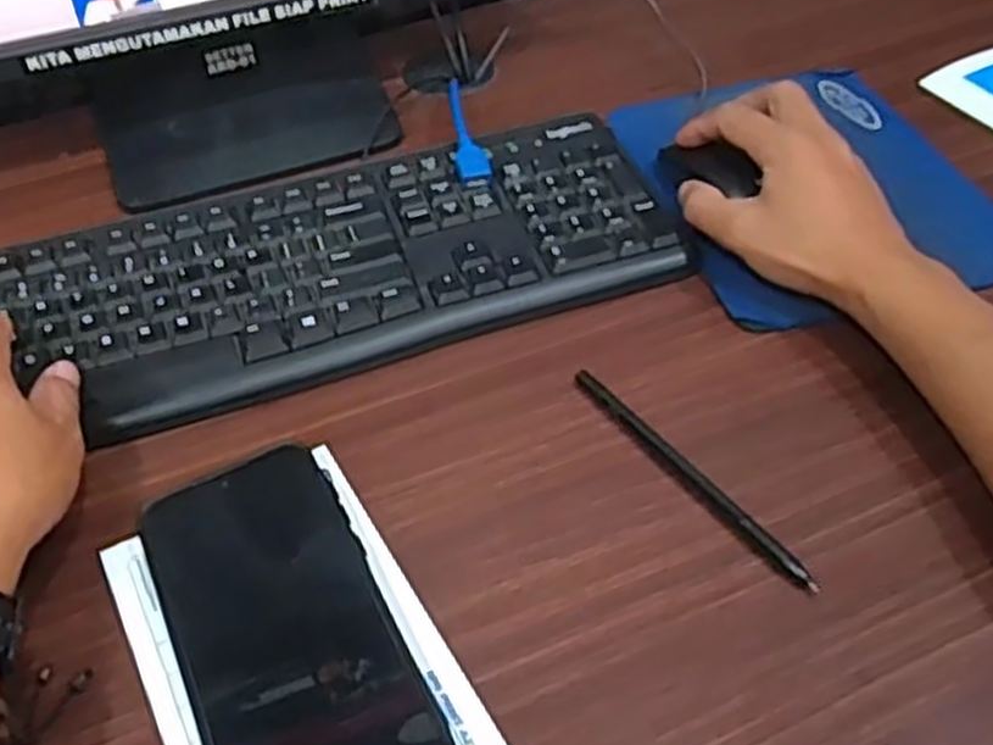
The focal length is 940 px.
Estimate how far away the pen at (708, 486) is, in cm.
41.3
